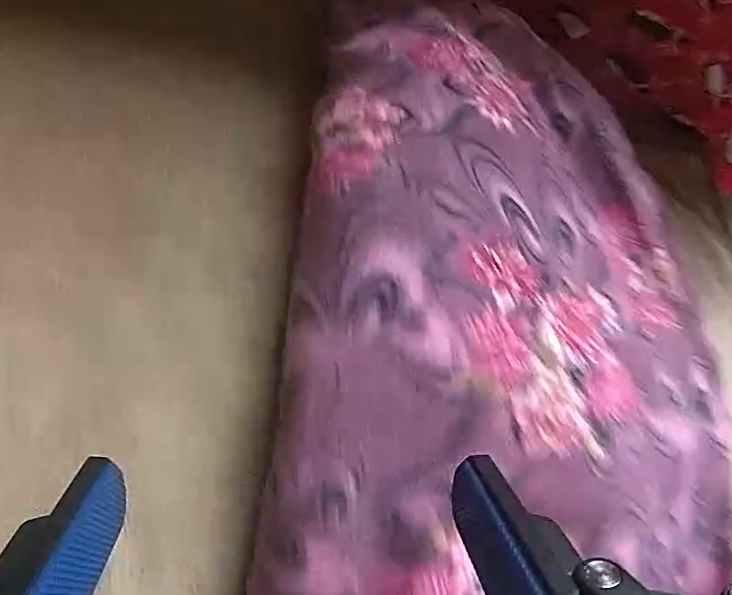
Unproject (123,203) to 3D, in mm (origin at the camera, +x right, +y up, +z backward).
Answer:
(-81, 33, -168)

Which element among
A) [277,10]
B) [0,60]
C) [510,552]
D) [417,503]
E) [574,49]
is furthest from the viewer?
[574,49]

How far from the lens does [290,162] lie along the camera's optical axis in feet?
0.68

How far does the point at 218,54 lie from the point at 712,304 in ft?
1.03

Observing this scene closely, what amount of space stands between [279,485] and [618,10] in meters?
0.36

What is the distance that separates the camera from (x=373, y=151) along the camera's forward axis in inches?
6.58

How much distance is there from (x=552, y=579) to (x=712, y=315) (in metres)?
0.29

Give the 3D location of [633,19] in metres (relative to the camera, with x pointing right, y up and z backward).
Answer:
(0.189, 0.191, -0.308)

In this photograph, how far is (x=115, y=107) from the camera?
0.592ft

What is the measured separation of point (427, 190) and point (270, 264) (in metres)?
0.06

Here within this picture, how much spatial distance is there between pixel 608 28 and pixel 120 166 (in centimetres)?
32.6

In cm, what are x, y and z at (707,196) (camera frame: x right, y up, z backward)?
(27.0, 8.1, -36.2)

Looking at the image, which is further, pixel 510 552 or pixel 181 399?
pixel 181 399

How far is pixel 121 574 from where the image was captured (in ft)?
0.40

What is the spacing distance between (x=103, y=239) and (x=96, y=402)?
0.176ft

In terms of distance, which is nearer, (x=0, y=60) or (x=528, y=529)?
(x=528, y=529)

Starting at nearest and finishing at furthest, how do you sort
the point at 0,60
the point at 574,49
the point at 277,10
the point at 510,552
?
the point at 510,552
the point at 0,60
the point at 277,10
the point at 574,49

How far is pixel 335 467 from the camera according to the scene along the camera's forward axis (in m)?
0.13

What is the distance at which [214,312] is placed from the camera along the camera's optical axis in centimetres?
16.9

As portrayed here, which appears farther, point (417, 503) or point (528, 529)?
point (417, 503)

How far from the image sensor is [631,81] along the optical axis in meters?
0.35

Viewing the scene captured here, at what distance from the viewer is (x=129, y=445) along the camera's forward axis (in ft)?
0.46

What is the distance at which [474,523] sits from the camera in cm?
9.9
